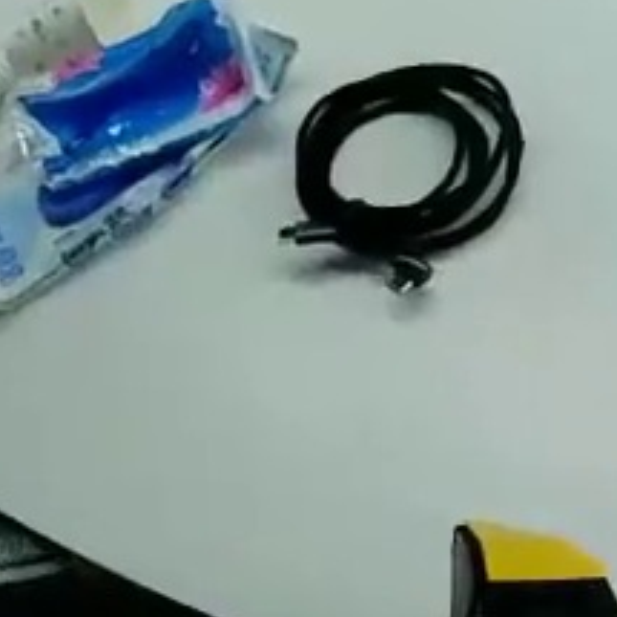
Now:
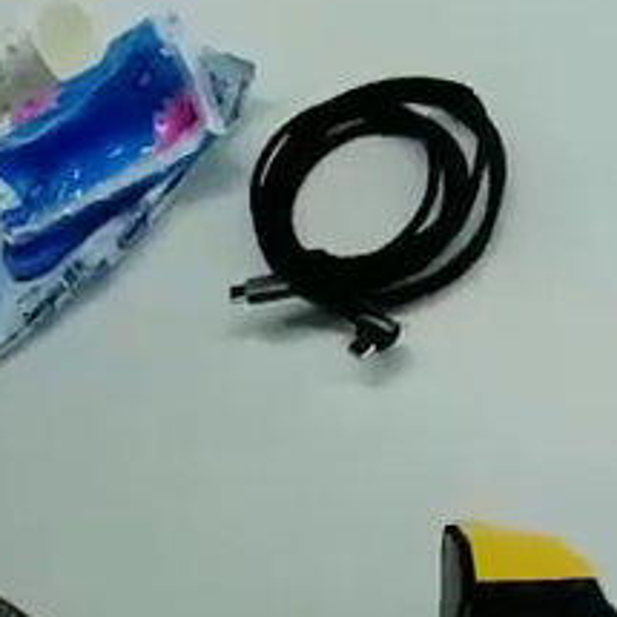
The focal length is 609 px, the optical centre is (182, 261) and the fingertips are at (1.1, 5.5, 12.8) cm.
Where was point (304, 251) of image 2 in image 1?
[343, 201]
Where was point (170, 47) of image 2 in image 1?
[224, 17]
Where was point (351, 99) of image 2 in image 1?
[386, 79]
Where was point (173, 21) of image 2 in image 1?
out of view
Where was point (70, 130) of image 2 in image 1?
[116, 88]
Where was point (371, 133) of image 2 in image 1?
[402, 111]
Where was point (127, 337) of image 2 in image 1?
[168, 277]
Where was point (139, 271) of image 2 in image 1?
[179, 219]
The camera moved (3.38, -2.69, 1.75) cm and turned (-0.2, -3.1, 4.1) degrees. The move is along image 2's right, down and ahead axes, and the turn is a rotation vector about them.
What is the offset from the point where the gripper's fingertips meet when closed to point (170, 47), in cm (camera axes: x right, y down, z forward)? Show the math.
Match in image 1: (224, 17)
Lens distortion: large, but it mostly cancels out here
Without the rotation = (224, 17) rotated by (0.2, 3.1, -4.1) degrees = (240, 10)
Shift in x = 240 - 170 = 70 px
Pixels from centre = 240 - 182 = 58 px
Depth = (focal length * move right - pixels from centre * move ahead) / shift = (609 * 3.38 - 58 * 1.75) / 70 = (2058.42 - 101.5) / 70 = 1956.92 / 70 = 28.0 cm
Right of the camera: about -0.6 cm
Down from the camera: about -10.3 cm
From the fingertips = (right, down, depth) - fingertips = (-0.6, -10.3, 28.0) - (1.1, 5.5, 12.8) = (-1.7, -15.8, 15.2) cm
Would the fingertips close on that exact spot? no
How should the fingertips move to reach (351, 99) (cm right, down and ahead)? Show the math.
Match in image 1: (386, 79)
Lens distortion: too large to triangulate
Depth by eye: about 25.9 cm
Right of the camera: about 7.6 cm
Down from the camera: about -7.3 cm
From the fingertips = (right, down, depth) - fingertips = (7.6, -7.3, 25.9) - (1.1, 5.5, 12.8) = (6.5, -12.8, 13.1) cm
Would the fingertips close on that exact spot? no
